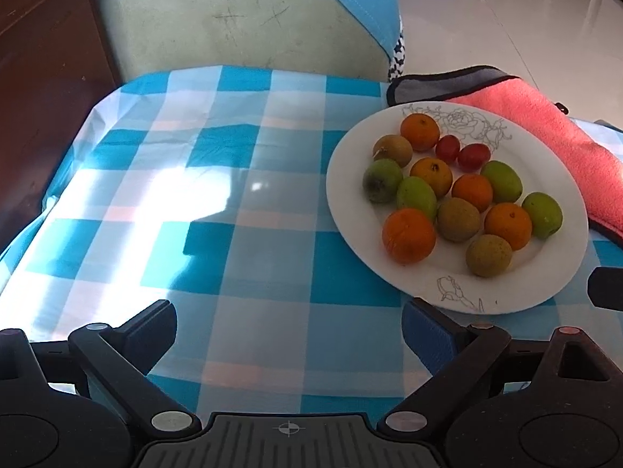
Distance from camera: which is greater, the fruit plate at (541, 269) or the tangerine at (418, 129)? tangerine
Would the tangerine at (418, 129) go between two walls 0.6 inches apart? no
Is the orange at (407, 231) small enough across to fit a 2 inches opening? yes
